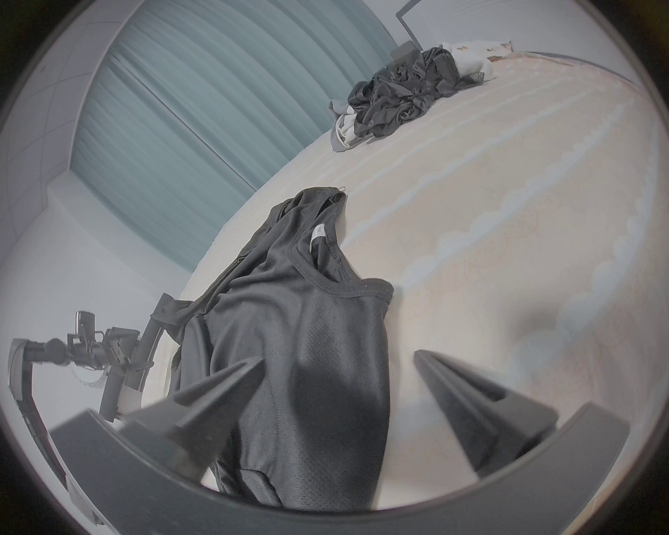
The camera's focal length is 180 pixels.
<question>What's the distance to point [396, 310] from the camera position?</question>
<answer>around 4.0 inches</answer>
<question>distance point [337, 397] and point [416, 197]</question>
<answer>around 6.5 inches</answer>
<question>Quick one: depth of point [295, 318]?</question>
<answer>around 5.7 inches</answer>
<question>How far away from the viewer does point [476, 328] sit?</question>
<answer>around 2.7 inches</answer>
